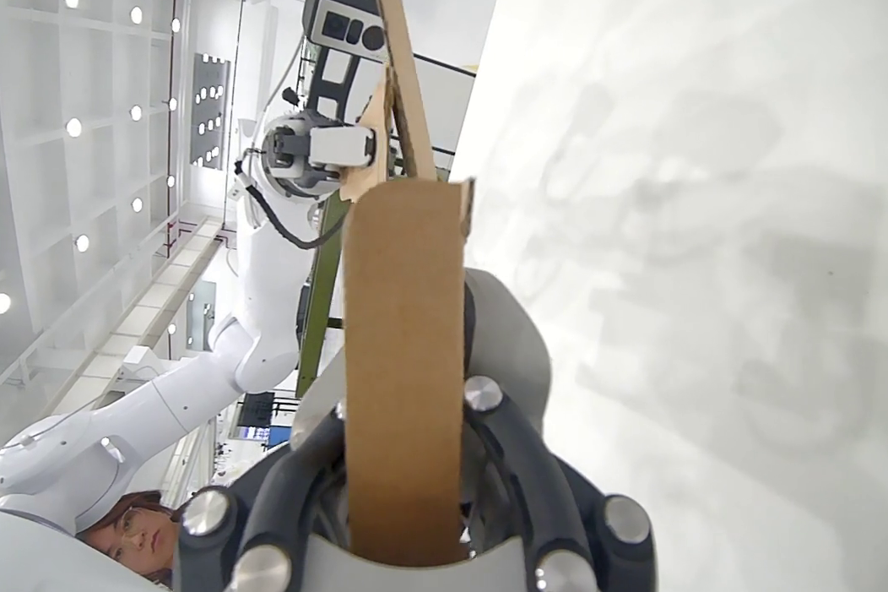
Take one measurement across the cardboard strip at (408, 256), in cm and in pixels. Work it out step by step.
Real size ≈ 2.3 cm
Opposite edges: (343, 255), (462, 257)
Size in pixels = √((462 − 343)² + (257 − 255)²) = 119 px
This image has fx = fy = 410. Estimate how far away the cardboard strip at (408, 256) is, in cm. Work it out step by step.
Distance from the camera = focal length × real size / size in pixels = 410 × 2.3 / 119 = 7.9 cm
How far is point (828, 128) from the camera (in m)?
0.170
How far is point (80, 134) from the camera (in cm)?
472.3
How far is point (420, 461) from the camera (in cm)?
7.8
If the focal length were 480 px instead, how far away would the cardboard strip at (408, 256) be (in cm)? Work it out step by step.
Distance from the camera = focal length × real size / size in pixels = 480 × 2.3 / 119 = 9.3 cm
